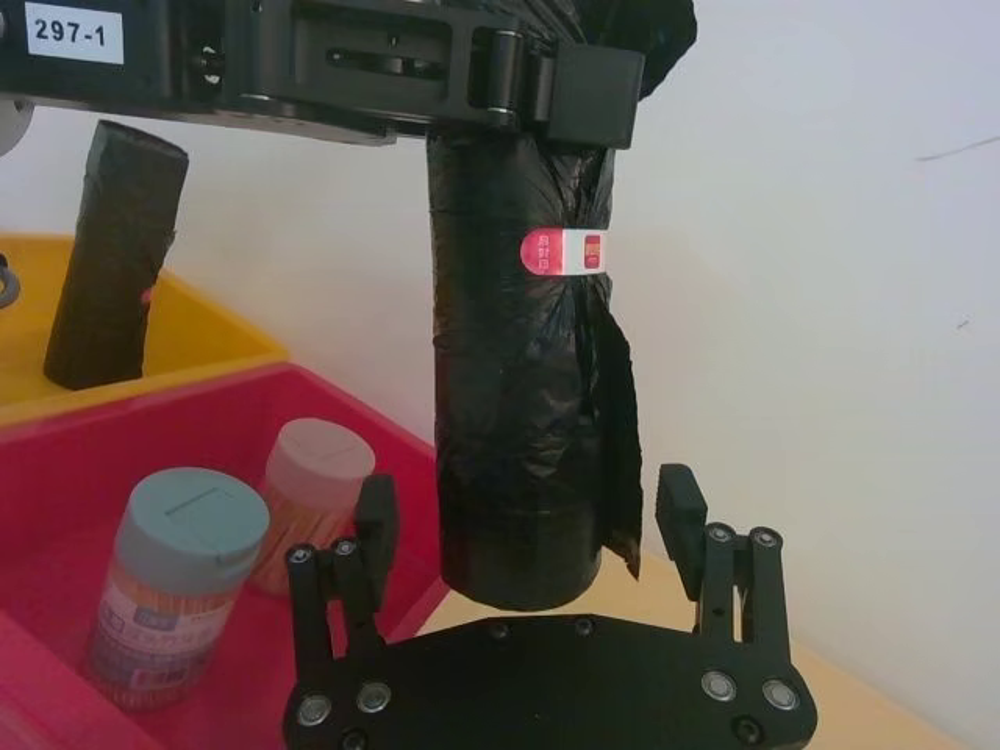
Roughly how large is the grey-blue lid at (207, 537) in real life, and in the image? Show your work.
Real size ~ 4.7 cm
Endpoints: (127, 509), (257, 555)
Size in the image = sqrt((257 - 127)**2 + (555 - 509)**2) = 138 px
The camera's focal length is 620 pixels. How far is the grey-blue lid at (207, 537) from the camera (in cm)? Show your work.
Distance from the camera = focal length * real size / size in the image = 620 * 4.7 / 138 = 21.1 cm
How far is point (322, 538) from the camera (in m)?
0.303
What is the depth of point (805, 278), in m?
0.354
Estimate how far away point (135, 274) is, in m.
0.361
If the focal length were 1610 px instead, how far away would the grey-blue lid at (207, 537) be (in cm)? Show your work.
Distance from the camera = focal length * real size / size in the image = 1610 * 4.7 / 138 = 54.8 cm
